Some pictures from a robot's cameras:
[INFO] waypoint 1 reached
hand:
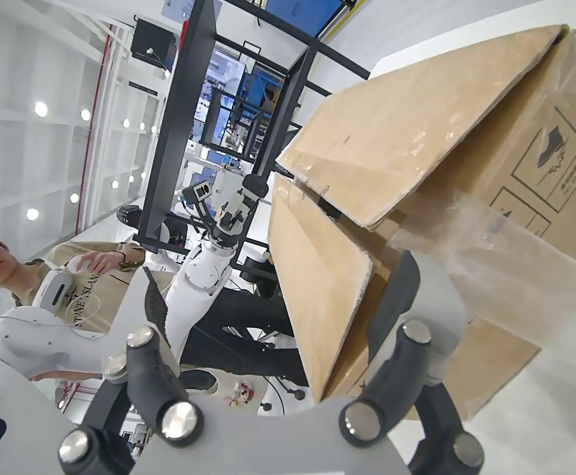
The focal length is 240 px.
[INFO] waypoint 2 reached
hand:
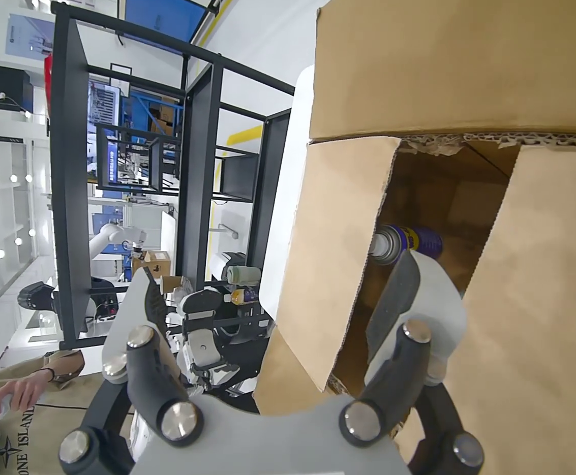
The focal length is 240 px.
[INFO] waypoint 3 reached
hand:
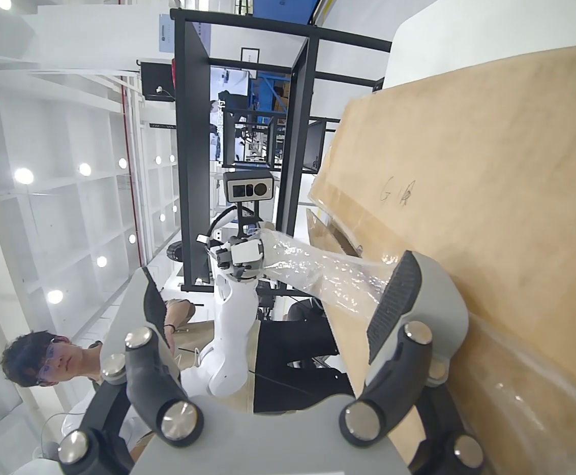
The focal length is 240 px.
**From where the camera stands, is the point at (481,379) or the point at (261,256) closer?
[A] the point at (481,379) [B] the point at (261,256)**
A

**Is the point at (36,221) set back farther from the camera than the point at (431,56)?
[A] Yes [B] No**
A

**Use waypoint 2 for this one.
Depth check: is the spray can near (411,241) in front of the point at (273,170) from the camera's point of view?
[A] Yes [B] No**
A

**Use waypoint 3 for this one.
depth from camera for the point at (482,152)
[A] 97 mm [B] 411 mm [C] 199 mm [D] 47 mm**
A

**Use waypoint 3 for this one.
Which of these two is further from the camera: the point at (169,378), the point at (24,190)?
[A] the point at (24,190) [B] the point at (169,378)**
A

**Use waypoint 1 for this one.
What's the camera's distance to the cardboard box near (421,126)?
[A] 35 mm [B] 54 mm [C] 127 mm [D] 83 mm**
C

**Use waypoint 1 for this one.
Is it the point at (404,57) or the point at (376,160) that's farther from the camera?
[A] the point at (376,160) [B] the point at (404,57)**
B

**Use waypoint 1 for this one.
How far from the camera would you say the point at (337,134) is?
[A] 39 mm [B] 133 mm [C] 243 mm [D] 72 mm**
C

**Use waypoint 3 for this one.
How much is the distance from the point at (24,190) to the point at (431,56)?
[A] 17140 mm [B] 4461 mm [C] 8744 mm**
B

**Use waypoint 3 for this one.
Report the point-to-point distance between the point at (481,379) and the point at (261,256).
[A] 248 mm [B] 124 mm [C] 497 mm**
A

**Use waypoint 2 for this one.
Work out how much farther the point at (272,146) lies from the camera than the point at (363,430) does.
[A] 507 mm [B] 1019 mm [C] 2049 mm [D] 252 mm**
B

